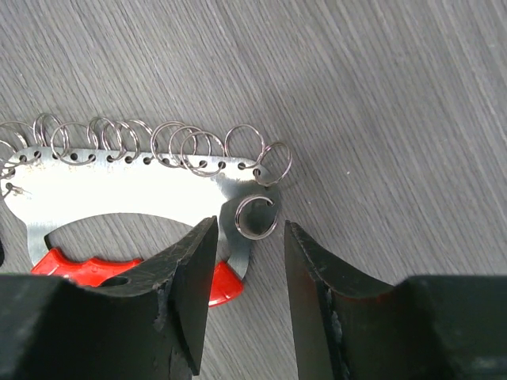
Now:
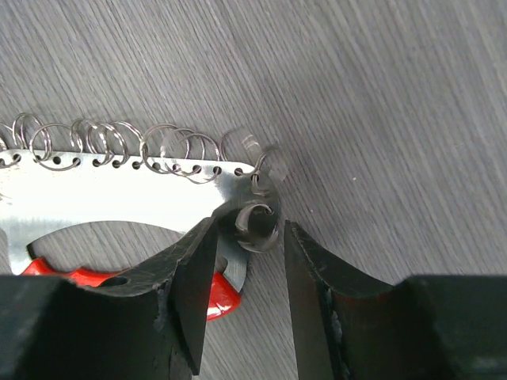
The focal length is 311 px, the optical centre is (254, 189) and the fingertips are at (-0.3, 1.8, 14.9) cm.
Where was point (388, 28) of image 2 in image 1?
[377, 36]
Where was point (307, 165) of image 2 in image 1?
[305, 161]
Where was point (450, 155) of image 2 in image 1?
[435, 151]
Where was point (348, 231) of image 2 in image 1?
[343, 222]
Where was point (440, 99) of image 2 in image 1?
[425, 99]
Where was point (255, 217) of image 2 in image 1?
[256, 209]
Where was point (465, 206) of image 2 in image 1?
[450, 197]
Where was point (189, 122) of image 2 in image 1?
[196, 121]
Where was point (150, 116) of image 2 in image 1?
[160, 116]
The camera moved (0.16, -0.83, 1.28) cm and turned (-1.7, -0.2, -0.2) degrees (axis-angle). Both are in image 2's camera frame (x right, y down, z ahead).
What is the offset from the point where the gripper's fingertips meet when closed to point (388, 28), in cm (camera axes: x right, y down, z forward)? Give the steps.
Same point in image 1: (377, 36)
Lens distortion: small
With the camera's turn undone = (377, 36) rotated by (1.7, 0.2, 0.2) degrees = (381, 25)
Parallax in x = 381 - 388 = -7 px, too small to triangulate
Estimated depth ≈ 14.2 cm
Right of the camera ≈ 6.2 cm
Down from the camera ≈ -7.5 cm
Offset = (right, down, depth) - fingertips = (6.2, -7.5, 14.2) - (-0.3, 1.8, 14.9) = (6.5, -9.3, -0.7) cm
Between the fingers? no
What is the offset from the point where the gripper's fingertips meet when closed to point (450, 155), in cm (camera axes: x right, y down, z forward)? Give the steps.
Same point in image 1: (435, 151)
Lens distortion: small
With the camera's turn undone = (435, 151) rotated by (1.7, 0.2, 0.2) degrees = (437, 142)
Parallax in x = 437 - 450 = -13 px
Pixels from centre = 437 - 254 = 183 px
Depth = (focal length · move right - pixels from centre · move ahead) / parallax = (311 · 0.16 - 183 · 1.28) / (-13) = (49.76 - 234.24) / (-13) = -184.48 / (-13) = 14.2 cm
Right of the camera = (x - centre x) · depth / focal length = (450 - 254) · 14.2 / 311 = 8.9 cm
Down from the camera = (y - centre y) · depth / focal length = (155 - 189) · 14.2 / 311 = -1.6 cm
Offset = (right, down, depth) - fingertips = (8.9, -1.6, 14.2) - (-0.3, 1.8, 14.9) = (9.2, -3.4, -0.7) cm
Between the fingers? no
